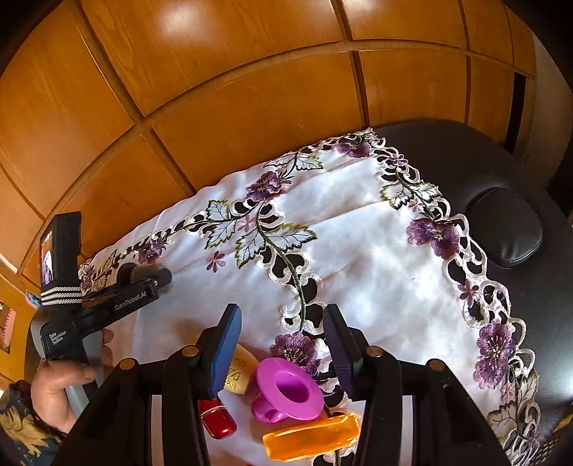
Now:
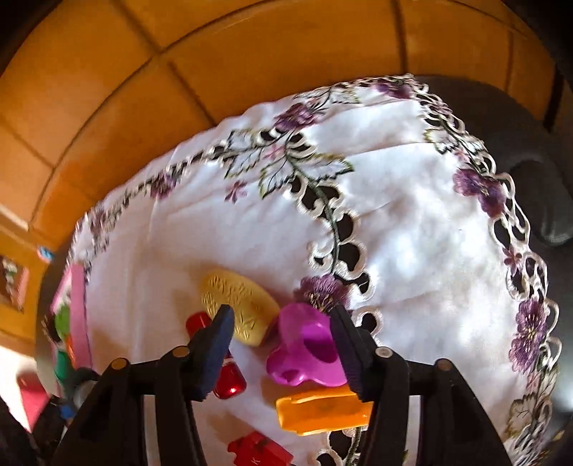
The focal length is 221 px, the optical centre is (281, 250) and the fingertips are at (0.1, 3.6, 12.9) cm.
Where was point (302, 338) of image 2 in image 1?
[278, 384]
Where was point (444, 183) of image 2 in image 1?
[398, 237]
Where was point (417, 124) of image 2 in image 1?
[374, 183]
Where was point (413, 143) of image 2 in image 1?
[369, 204]
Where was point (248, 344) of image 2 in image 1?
[234, 392]
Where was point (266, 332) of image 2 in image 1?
[248, 383]
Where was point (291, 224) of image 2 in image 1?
[264, 291]
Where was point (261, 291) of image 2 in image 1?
[242, 349]
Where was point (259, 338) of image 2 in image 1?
[243, 387]
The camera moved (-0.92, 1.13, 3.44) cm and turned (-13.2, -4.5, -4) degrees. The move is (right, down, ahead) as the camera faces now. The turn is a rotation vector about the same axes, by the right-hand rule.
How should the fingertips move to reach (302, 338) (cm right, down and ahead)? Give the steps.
Match in image 1: (278, 384)
Lens distortion: too large to triangulate
Depth by eye ≈ 11.2 cm
Right of the camera ≈ 1.1 cm
Down from the camera ≈ 4.7 cm
Offset = (right, down, depth) - fingertips = (1.1, 4.7, 11.2) - (0.1, 3.6, 12.9) = (1.0, 1.1, -1.7) cm
If I closed now, would that point be between the fingertips? yes
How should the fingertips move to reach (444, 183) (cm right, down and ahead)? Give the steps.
Match in image 1: (398, 237)
Lens distortion: too large to triangulate
Depth by eye ≈ 15.3 cm
Right of the camera ≈ 14.7 cm
Down from the camera ≈ -6.1 cm
Offset = (right, down, depth) - fingertips = (14.7, -6.1, 15.3) - (0.1, 3.6, 12.9) = (14.6, -9.7, 2.4) cm
If I closed now, would that point be between the fingertips? no
